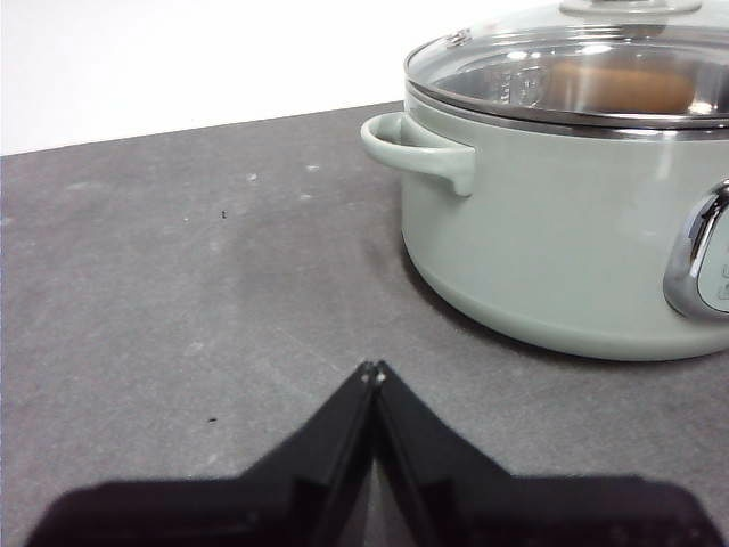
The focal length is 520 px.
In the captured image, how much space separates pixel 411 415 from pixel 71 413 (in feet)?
0.853

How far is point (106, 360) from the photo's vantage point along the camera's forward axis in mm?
321

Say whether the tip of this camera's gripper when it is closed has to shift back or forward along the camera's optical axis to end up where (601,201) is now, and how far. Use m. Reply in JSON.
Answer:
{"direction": "forward", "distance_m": 0.087}

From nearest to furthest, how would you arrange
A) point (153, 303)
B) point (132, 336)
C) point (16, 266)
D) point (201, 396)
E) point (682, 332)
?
point (682, 332)
point (201, 396)
point (132, 336)
point (153, 303)
point (16, 266)

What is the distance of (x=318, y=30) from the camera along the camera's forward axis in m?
0.679

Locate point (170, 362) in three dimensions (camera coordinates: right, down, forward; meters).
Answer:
(-0.123, 0.054, 0.315)

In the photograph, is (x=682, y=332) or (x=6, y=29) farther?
(x=6, y=29)

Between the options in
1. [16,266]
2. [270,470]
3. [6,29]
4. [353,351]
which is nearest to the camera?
[270,470]

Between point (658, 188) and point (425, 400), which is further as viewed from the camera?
point (425, 400)

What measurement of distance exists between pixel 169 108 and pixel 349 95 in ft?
0.795

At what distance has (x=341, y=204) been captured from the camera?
1.566ft

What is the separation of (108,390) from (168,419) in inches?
1.92

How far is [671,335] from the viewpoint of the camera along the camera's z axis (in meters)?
0.247

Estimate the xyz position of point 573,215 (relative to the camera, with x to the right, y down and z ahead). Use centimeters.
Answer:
(8.8, -2.6, 22.7)

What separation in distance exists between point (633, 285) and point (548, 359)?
7.6cm

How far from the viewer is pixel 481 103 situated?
23.6 cm

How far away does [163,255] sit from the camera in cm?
42.2

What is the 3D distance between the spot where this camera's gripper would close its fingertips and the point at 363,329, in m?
0.194

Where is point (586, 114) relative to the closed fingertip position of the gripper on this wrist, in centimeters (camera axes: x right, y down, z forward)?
(8.6, -9.2, 7.8)

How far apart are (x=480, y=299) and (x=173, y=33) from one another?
1.848 feet

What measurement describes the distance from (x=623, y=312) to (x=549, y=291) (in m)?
0.034

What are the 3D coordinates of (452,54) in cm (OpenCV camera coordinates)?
(5.4, -14.9, 35.2)

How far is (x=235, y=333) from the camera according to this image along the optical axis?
33.4 centimetres

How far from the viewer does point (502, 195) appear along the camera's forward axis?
242 mm

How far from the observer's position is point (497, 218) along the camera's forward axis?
0.817 ft

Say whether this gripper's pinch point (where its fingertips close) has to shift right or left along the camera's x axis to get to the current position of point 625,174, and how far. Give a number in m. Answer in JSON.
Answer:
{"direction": "right", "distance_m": 0.103}

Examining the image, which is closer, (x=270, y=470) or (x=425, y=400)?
(x=270, y=470)
